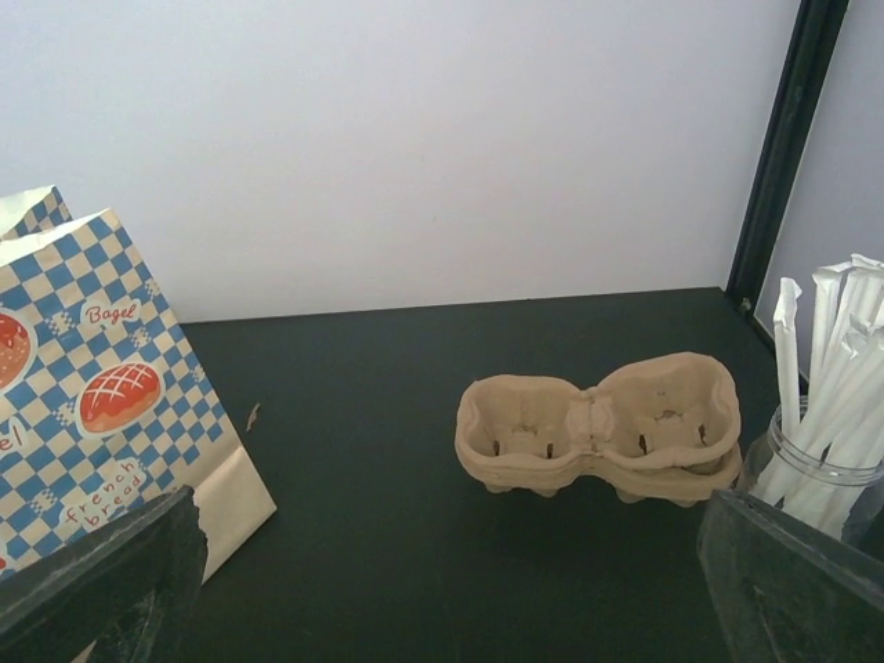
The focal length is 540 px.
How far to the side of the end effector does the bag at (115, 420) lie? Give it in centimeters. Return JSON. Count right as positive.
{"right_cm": -20.2}
